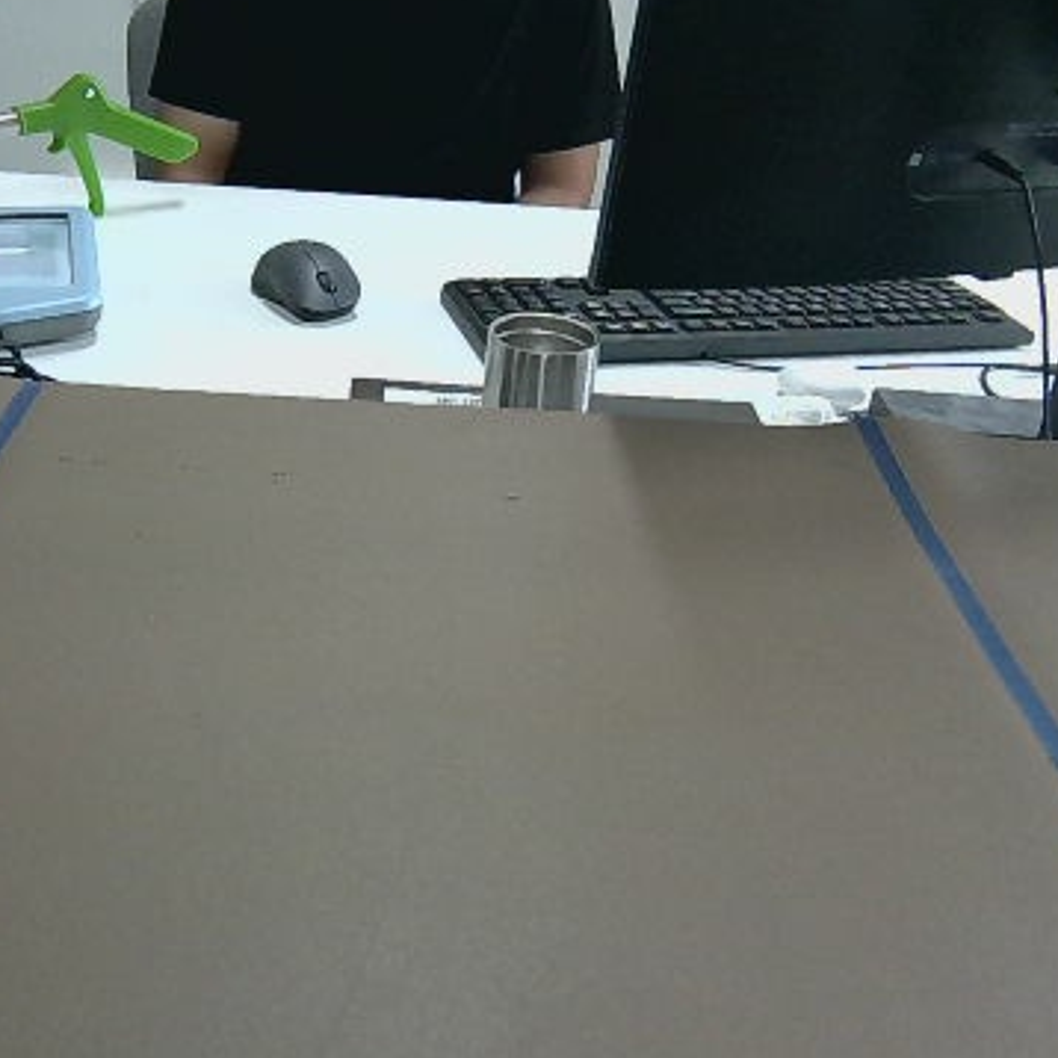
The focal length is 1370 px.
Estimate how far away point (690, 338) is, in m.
0.987
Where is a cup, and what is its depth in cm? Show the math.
Pixel: (539, 356)
Opposite edges: (485, 357), (594, 363)
Span in the image = sqrt((594 - 485)**2 + (363 - 357)**2) = 109 px
Actual span ~ 5.6 cm
Distance = focal length * actual span / span in the image = 1370 * 5.6 / 109 = 70.4 cm
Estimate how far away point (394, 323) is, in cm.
101.8
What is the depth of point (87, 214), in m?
1.088
